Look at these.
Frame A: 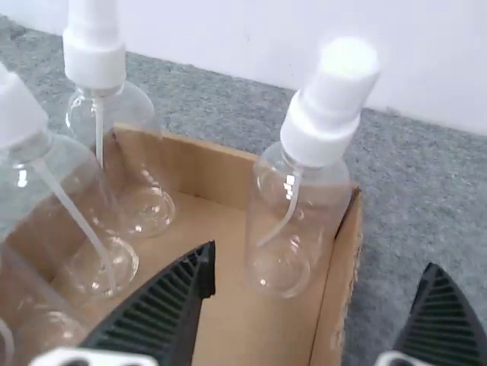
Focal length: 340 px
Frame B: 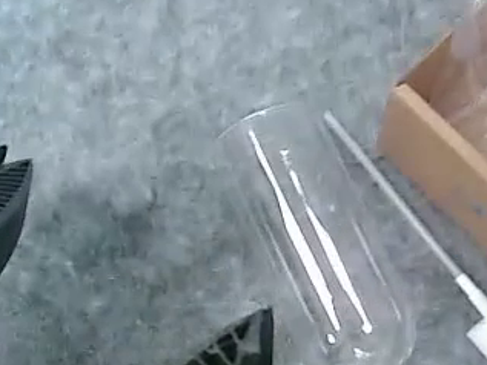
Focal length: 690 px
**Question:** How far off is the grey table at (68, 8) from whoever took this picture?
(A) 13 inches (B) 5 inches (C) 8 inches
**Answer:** (A) 13 inches

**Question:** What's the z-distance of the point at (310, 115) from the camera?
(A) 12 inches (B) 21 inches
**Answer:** (A) 12 inches

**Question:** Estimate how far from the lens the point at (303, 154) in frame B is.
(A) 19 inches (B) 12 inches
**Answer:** (B) 12 inches

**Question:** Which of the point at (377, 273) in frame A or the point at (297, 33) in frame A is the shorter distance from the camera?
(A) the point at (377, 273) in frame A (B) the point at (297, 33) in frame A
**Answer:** (A) the point at (377, 273) in frame A

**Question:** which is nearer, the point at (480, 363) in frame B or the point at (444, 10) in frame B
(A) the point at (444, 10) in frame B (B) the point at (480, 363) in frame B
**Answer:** (B) the point at (480, 363) in frame B

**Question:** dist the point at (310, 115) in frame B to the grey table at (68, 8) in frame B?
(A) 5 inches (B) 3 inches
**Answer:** (A) 5 inches

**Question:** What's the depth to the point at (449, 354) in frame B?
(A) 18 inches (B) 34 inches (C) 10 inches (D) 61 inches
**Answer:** (C) 10 inches

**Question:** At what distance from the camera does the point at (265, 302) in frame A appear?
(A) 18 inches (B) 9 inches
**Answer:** (B) 9 inches

